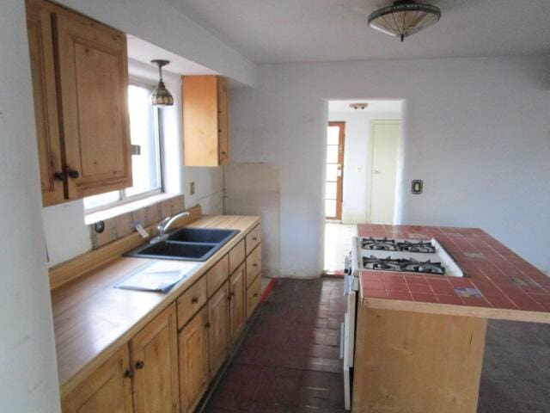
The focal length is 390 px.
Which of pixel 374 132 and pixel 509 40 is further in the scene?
pixel 374 132

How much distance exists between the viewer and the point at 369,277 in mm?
1999

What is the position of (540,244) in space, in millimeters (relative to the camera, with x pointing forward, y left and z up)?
(3809, -2569, -371)

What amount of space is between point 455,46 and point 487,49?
1.19 feet

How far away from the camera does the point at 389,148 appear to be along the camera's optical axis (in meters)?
6.86

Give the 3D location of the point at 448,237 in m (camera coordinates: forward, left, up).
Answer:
(2.84, -1.25, -0.22)

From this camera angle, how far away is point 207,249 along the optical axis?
2.67 m

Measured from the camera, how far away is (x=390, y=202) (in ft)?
22.8

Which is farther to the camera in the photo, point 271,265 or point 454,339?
point 271,265

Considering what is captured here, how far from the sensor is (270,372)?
2648mm

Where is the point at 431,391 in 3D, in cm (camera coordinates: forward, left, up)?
(202, -81, -95)

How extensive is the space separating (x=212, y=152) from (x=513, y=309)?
7.74 ft

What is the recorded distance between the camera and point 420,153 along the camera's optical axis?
3.85 meters

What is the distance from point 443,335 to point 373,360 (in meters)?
0.37

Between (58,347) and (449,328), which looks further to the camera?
(449,328)

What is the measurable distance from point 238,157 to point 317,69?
1.21m

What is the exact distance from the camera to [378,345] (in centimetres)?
204

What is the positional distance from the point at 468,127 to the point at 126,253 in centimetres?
323

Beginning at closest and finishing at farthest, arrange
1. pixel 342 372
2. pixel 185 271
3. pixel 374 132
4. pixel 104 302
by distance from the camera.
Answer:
pixel 104 302 < pixel 185 271 < pixel 342 372 < pixel 374 132

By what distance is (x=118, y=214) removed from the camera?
2.40 metres

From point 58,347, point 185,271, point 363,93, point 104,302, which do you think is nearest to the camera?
point 58,347

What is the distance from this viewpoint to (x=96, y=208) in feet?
7.91

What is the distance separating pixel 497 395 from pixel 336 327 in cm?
121
